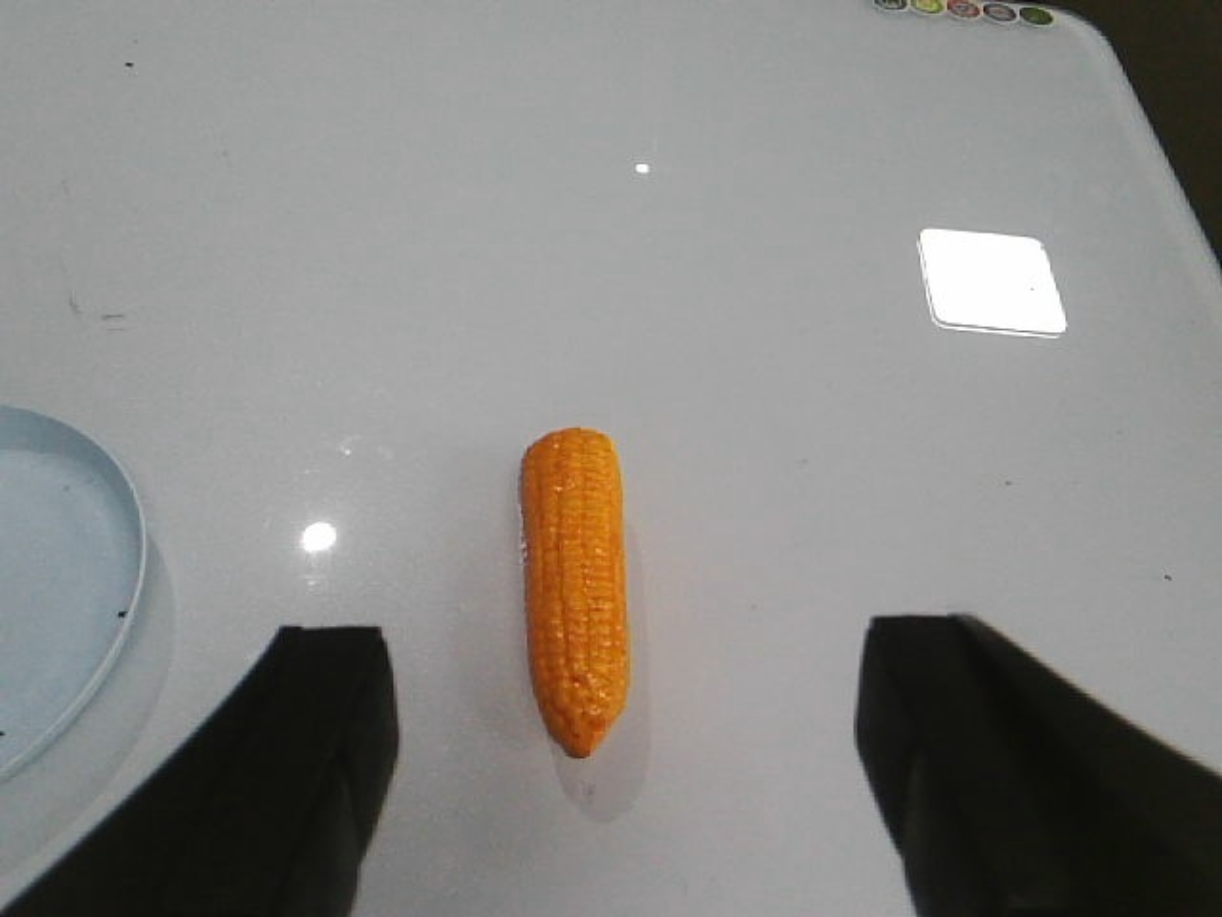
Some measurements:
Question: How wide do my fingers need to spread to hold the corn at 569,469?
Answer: around 1.5 inches

